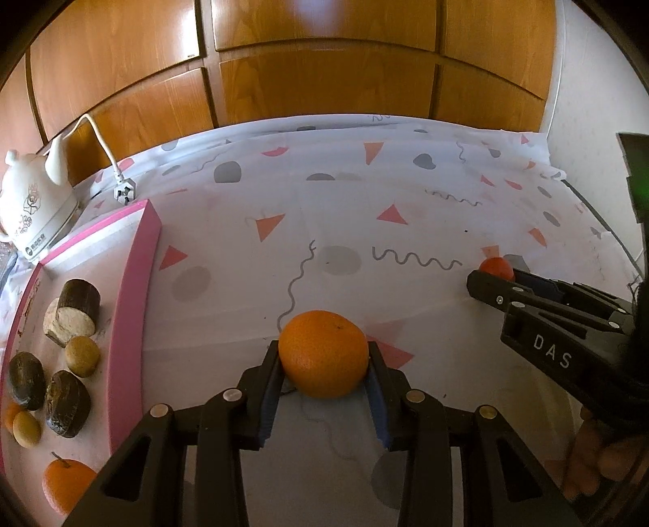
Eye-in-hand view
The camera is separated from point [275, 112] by thirteen inches.
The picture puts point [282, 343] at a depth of four inches.
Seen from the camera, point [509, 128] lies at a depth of fifteen inches.
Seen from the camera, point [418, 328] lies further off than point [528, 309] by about two inches.
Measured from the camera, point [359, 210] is eight inches away.
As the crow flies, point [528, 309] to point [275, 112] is sixteen inches.
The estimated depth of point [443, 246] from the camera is seven inches.
